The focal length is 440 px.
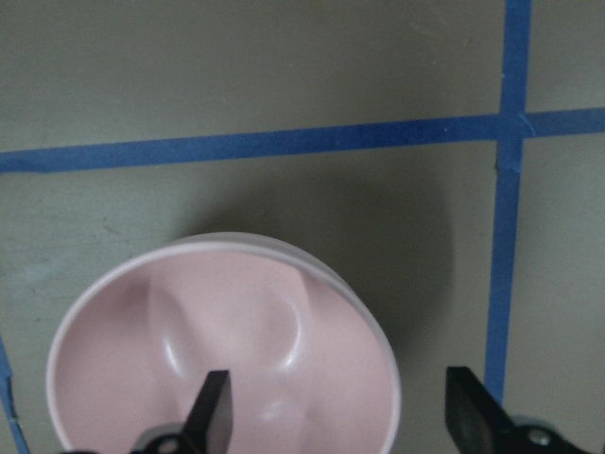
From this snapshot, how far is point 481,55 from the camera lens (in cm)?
17.4

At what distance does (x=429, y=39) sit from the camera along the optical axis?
172 mm

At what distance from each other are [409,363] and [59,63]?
20.5cm

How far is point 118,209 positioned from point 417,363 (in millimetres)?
158

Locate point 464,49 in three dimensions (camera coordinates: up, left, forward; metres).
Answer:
(0.071, -0.064, 0.173)

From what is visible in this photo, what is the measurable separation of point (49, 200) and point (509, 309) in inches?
8.49

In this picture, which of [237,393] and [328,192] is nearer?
[328,192]

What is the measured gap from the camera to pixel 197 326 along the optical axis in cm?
20.8

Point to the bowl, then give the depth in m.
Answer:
(189, 341), 0.208 m

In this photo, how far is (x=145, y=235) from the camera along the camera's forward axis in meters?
0.20

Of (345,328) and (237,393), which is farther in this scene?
(237,393)

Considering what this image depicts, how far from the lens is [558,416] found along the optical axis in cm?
22.7

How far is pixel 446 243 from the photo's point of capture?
19.7 centimetres

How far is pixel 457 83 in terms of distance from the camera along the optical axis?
17.7 centimetres

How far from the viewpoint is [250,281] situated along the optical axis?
0.20 m

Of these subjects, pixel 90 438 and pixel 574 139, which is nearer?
pixel 90 438

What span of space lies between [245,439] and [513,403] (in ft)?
0.45

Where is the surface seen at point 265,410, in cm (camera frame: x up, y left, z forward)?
(-8.8, 1.9, 21.3)
